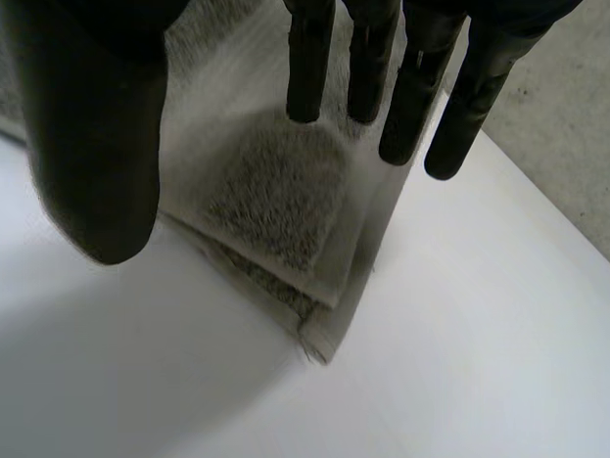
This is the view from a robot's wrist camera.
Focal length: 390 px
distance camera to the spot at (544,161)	56.5 cm
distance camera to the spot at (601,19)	49.0 cm
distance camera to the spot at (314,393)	17.7 cm
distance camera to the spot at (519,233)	42.2 cm
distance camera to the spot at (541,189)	57.5 cm
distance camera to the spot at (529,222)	46.2 cm
